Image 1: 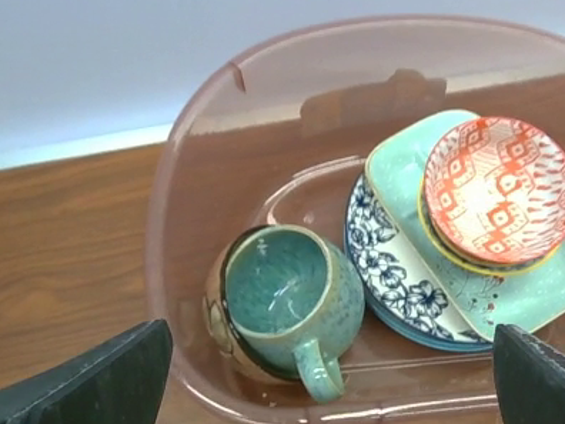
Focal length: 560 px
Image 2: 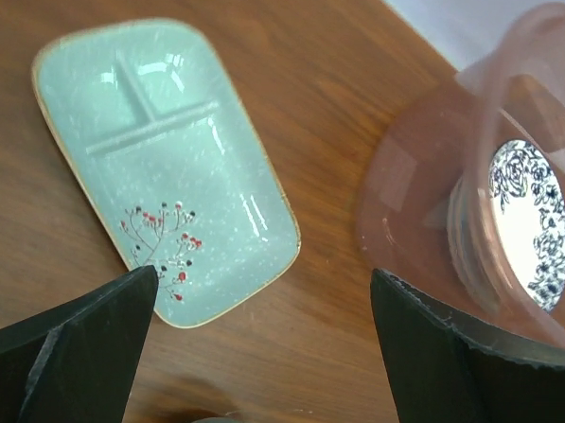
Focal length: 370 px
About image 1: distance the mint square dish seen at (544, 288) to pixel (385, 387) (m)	0.163
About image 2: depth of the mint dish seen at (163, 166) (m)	0.281
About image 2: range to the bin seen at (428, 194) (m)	0.440
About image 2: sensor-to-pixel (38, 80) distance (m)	0.235
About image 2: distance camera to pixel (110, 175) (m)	0.258
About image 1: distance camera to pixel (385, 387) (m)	0.474
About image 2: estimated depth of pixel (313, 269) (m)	0.346
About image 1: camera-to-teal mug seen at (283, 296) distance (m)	0.452
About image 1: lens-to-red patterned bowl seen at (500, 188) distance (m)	0.446
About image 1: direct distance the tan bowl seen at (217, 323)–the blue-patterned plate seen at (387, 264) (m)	0.164
